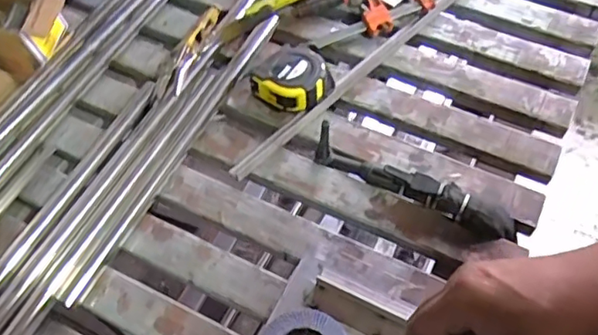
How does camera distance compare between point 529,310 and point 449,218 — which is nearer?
point 529,310

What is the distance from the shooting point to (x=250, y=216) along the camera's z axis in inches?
26.81

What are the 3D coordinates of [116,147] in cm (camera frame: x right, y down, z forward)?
(-23.7, -2.7, 74.2)

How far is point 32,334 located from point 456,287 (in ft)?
1.52

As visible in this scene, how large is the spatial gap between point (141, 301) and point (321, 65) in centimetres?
36.1

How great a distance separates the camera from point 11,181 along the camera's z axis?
2.423 ft

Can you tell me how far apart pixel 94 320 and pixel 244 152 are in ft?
0.87

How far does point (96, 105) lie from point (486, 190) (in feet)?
1.69

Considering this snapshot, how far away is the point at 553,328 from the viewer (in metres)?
0.35

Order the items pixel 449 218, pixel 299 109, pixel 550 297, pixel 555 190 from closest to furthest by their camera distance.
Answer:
pixel 550 297
pixel 449 218
pixel 299 109
pixel 555 190

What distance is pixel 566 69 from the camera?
777mm

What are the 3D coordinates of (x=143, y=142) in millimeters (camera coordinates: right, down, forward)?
(-193, -31, 707)

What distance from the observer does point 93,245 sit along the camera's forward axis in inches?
26.14

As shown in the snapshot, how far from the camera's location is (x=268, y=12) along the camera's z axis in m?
0.76

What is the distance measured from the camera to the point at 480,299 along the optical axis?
35.6 centimetres

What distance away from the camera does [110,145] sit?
74.1 cm

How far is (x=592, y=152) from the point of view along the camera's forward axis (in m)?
1.68

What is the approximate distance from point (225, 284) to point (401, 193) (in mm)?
231

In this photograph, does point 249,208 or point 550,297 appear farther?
point 249,208

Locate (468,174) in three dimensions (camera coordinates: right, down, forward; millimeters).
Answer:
(205, 8, 696)

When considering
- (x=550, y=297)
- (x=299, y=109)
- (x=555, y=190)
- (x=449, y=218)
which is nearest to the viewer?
(x=550, y=297)

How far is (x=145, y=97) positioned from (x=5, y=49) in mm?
229

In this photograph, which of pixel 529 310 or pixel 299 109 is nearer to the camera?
pixel 529 310
